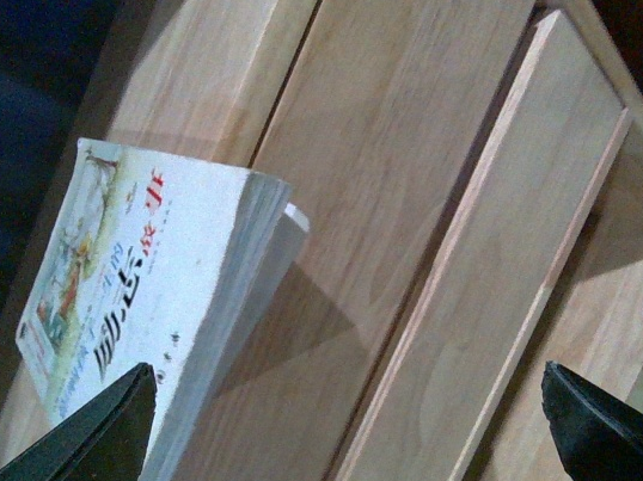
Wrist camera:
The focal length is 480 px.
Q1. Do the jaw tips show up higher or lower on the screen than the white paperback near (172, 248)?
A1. lower

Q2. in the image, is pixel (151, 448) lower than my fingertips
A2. yes

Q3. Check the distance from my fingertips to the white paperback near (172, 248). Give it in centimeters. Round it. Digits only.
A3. 10

